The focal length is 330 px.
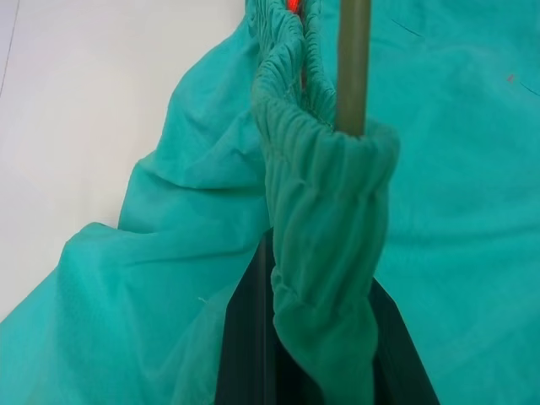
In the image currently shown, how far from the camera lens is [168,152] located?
0.149m

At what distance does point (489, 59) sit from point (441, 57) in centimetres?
2.3

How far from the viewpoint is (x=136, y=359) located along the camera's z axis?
0.117 meters

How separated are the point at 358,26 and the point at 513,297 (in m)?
0.125

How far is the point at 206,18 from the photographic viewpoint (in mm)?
244

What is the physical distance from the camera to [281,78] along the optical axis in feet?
0.253

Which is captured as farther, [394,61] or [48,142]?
[48,142]

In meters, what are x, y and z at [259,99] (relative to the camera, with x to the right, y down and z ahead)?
(-0.002, -0.022, 0.071)

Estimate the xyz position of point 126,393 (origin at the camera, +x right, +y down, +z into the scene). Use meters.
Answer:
(-0.050, 0.066, 0.113)

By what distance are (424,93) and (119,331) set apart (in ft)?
0.565

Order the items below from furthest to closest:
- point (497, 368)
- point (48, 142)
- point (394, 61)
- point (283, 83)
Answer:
1. point (48, 142)
2. point (394, 61)
3. point (497, 368)
4. point (283, 83)

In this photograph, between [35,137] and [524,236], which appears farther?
[35,137]

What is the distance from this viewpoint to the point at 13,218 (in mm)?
213

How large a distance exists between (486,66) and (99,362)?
21.6 cm

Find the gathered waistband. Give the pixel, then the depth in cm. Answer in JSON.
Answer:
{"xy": [325, 219], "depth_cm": 5.7}

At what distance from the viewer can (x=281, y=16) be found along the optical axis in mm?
92

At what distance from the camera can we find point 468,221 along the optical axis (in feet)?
0.448

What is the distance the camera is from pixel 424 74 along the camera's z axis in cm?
16.7
